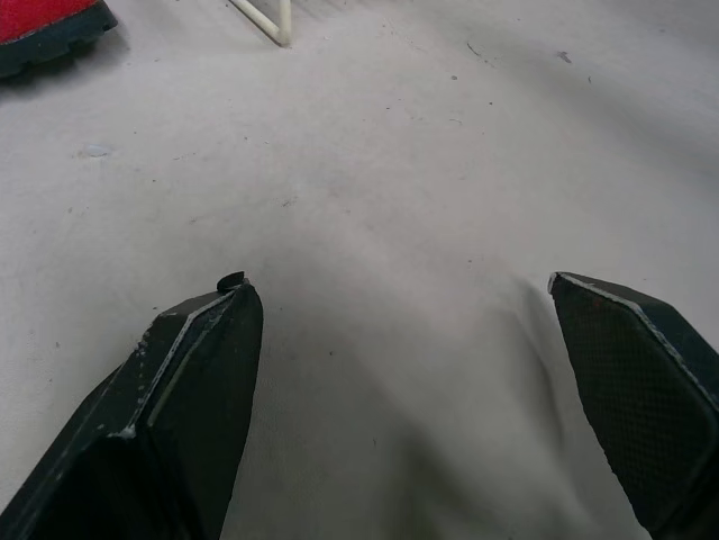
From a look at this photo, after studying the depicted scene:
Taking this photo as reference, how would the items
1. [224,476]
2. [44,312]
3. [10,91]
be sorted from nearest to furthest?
[224,476]
[44,312]
[10,91]

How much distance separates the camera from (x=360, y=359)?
101 millimetres

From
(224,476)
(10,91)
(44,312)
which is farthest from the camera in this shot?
(10,91)

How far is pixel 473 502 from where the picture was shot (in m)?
0.087

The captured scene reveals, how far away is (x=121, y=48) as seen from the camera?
156 millimetres

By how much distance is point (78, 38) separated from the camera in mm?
140

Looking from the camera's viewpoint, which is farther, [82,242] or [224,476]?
[82,242]

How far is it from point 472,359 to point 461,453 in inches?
0.85

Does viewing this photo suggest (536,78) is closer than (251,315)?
No

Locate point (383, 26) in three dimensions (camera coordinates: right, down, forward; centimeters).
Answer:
(0.9, -9.8, 18.1)

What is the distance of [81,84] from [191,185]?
61 mm

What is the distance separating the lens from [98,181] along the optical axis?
4.84 inches

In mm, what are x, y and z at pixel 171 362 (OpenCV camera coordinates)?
(-27, 14, 63)

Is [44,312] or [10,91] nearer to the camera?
[44,312]

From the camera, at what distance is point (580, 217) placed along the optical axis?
0.130 metres

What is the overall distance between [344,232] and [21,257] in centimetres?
8.1

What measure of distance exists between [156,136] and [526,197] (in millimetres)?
114

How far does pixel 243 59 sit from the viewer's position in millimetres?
160

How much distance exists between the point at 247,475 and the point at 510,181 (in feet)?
0.356

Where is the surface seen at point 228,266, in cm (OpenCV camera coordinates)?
(-3.4, 0.0, 11.2)

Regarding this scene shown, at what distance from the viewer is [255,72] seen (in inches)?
6.16

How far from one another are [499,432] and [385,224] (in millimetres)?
60

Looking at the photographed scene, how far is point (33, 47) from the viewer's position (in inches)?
5.24
